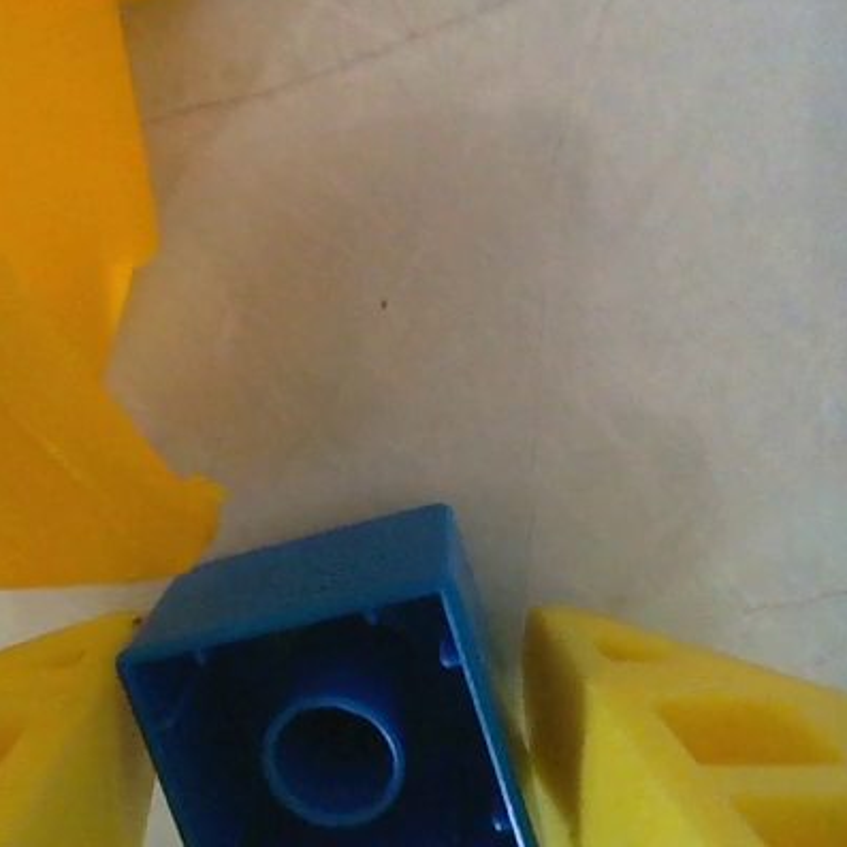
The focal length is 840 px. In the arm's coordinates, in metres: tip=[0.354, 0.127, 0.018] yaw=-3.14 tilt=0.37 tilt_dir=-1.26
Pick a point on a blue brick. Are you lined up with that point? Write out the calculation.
Blue brick: at (306, 677)
Spot straight below the gripper: (340, 653)
Gap right in the picture ≈ -0.002 m
Gap up in the picture ≈ 0.004 m
Picture right, in the arm's axes = (cos(yaw), sin(yaw)) = (cos(-3.14), sin(-3.14)) = (-1.000, -0.002)
Picture up, in the arm's axes = (-sin(yaw), cos(yaw)) = (0.002, -1.000)
Move = gap right · picture right + gap up · picture up = -0.002 · (-1.000, -0.002) + 0.004 · (0.002, -1.000) = (0.002, -0.004) m
Target = tip + move = (0.354, 0.127) + (0.002, -0.004) = (0.356, 0.123) m
Distance to move = √(0.002² + (-0.004)²) = 0.004 m
Lined up (within 0.02 m)? 0.004 < 0.02, so yes
